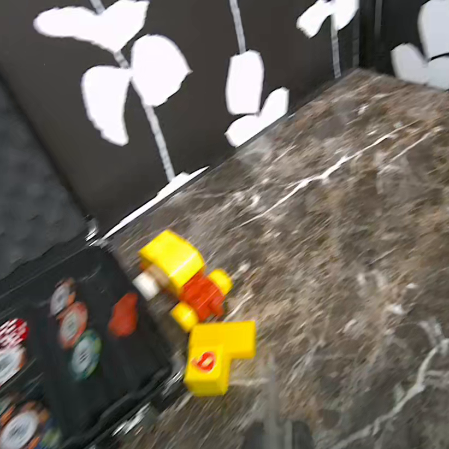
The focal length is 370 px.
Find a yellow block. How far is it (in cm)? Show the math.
Position in the image: (220, 342)
Edges: (219, 323), (219, 395)
Size in pixels = 395 - 323 = 72 px
Actual size ≈ 6.0 cm
Distance = focal length · actual size / size in pixels = 370 · 6.0 / 72 = 30.8 cm
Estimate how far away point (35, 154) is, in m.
0.354
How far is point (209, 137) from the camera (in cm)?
56.9
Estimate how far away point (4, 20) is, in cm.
34.5
